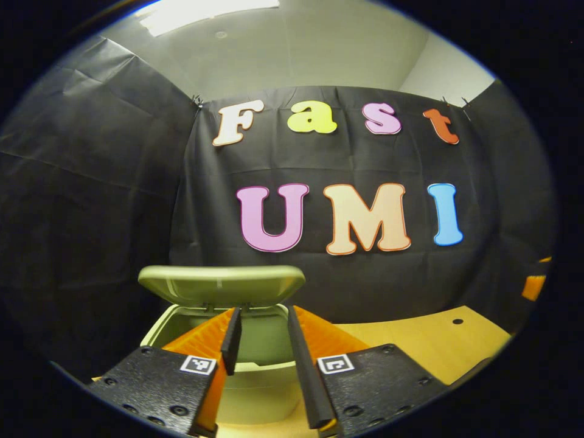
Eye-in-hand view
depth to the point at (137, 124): 484 mm
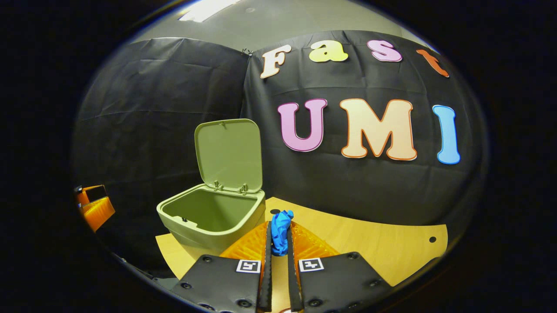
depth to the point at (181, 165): 840 mm
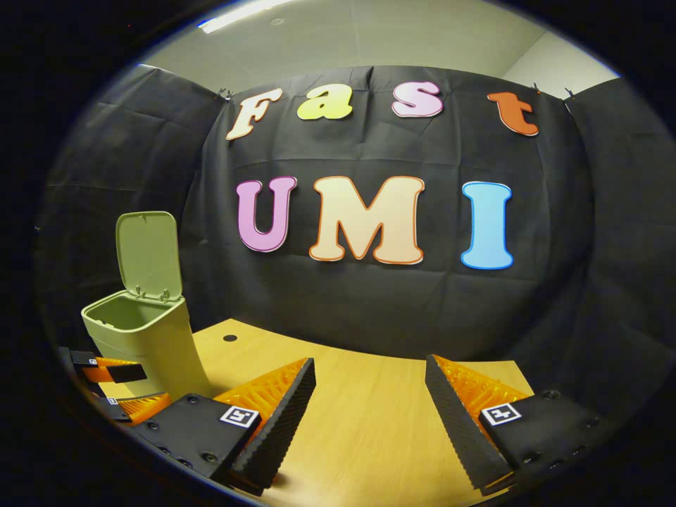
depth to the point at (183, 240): 971 mm
